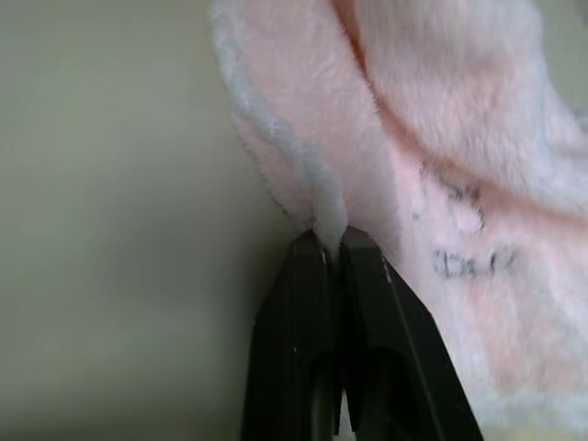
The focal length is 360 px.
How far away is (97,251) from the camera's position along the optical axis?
7.8 cm

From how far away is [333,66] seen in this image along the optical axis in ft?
0.31

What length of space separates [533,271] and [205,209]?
0.10 m

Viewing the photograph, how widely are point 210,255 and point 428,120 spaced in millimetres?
67

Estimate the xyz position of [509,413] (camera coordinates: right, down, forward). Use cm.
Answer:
(6.3, 5.6, 10.4)

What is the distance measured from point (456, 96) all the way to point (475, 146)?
17mm

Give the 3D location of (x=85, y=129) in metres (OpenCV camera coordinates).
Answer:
(-0.047, -0.021, 0.083)

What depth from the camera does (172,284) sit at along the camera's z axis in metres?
0.08

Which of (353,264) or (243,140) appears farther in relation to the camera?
(243,140)

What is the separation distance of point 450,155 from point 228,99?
6.4 cm

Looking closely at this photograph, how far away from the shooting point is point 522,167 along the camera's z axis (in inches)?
4.02

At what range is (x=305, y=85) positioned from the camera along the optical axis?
0.10 m

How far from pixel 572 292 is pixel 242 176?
0.348ft

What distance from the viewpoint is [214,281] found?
3.39 inches

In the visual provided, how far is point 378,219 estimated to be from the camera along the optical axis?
0.325ft

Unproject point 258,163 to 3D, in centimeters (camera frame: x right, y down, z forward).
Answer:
(-0.9, -1.5, 9.5)

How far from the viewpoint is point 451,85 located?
0.09 metres

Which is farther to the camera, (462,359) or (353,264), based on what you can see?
(462,359)

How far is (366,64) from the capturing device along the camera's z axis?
9.3 cm
